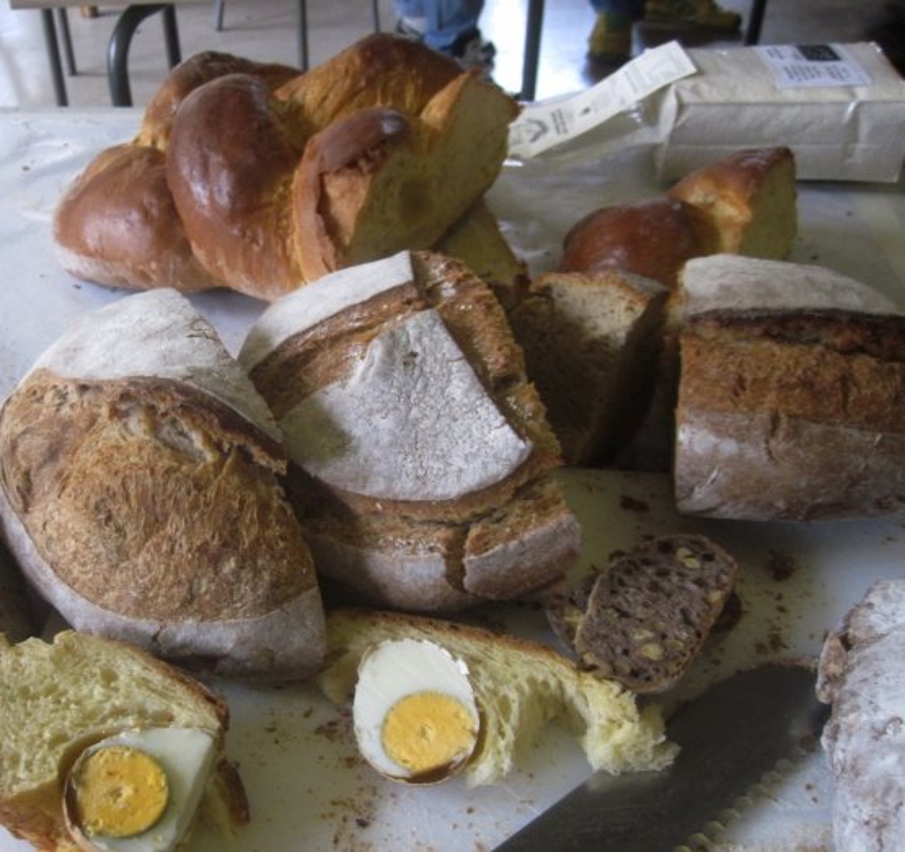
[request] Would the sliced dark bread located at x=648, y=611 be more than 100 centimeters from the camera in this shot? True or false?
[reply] false
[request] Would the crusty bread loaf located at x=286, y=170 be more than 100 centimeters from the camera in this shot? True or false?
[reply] false
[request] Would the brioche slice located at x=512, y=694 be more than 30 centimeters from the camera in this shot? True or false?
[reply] true
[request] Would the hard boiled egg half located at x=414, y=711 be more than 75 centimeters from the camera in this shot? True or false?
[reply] false
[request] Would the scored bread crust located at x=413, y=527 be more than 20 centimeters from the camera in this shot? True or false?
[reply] true
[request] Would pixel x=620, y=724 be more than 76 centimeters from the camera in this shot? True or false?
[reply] false
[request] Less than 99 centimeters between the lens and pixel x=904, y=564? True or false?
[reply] true
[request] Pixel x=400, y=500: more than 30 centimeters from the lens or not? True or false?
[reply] true
